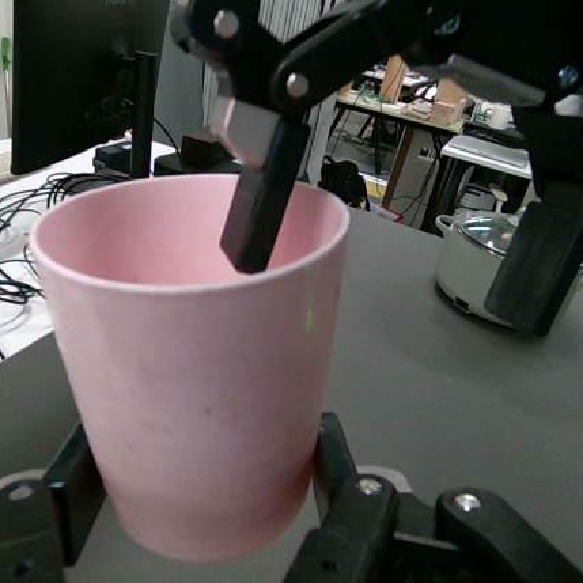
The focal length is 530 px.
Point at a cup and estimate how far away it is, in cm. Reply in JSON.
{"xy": [201, 366], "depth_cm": 9.5}
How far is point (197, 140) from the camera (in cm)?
125.9
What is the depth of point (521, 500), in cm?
61.0
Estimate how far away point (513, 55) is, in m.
0.13
